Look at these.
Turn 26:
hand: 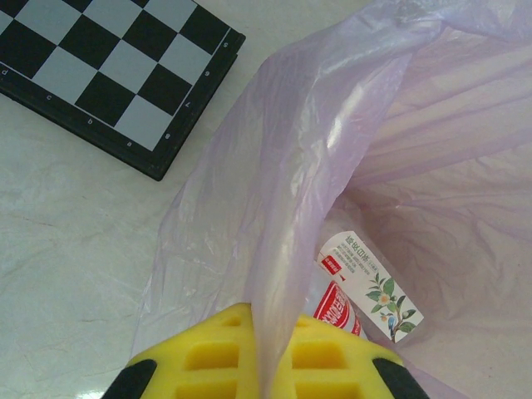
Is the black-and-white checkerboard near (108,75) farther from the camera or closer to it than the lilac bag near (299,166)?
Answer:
Farther.
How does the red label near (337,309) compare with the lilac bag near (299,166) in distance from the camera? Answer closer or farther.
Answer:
Farther.
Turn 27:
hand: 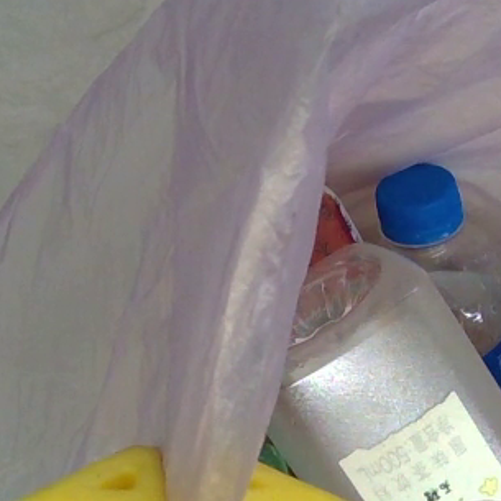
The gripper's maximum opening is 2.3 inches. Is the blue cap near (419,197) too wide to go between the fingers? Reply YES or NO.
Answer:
NO.
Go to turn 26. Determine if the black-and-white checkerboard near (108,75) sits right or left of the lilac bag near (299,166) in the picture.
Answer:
Left.
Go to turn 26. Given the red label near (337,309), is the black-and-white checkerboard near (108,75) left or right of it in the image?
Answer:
Left.
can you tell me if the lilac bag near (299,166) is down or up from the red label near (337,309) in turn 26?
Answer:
Up.
